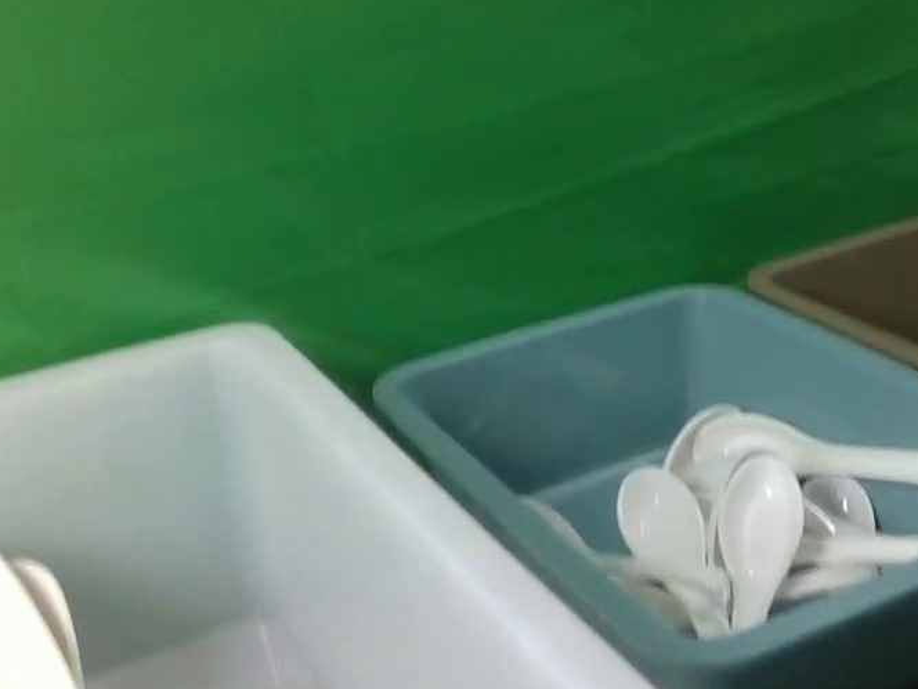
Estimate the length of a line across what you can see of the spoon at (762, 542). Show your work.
True size ≈ 3.9 cm
Opposite edges: (719, 545), (799, 540)
Size in pixels = √((799 - 719)² + (545 - 540)²) = 80 px
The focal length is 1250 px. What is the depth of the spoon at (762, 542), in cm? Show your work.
Distance from the camera = focal length × true size / size in pixels = 1250 × 3.9 / 80 = 60.9 cm
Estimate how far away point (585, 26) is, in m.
0.671
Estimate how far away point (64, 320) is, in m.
0.589
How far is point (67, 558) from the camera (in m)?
0.576
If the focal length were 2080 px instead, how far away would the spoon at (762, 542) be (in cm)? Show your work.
Distance from the camera = focal length × true size / size in pixels = 2080 × 3.9 / 80 = 101.4 cm
